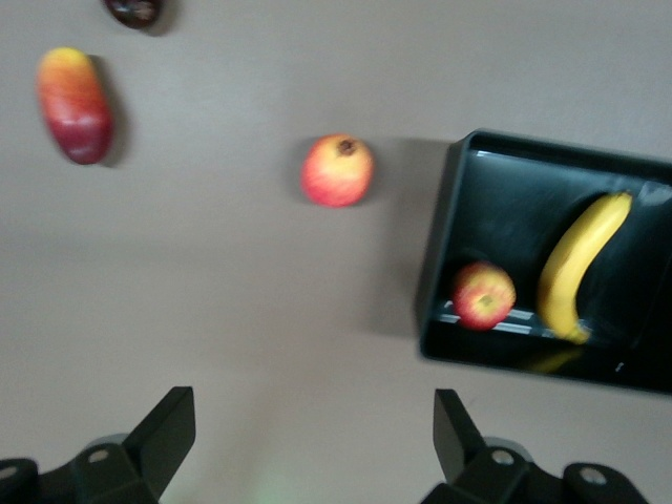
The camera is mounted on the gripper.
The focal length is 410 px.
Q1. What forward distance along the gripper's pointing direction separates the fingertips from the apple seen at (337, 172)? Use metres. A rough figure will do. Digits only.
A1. 0.26

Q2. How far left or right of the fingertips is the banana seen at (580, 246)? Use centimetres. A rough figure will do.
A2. right by 28

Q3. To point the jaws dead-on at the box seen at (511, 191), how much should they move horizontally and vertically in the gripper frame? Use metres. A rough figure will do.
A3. right by 0.22 / up by 0.11

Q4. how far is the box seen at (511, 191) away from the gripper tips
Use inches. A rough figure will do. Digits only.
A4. 16

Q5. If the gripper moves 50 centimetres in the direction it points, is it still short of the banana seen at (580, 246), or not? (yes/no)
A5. no

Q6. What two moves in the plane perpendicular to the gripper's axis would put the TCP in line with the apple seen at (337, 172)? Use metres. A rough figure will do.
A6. right by 0.01 / up by 0.12

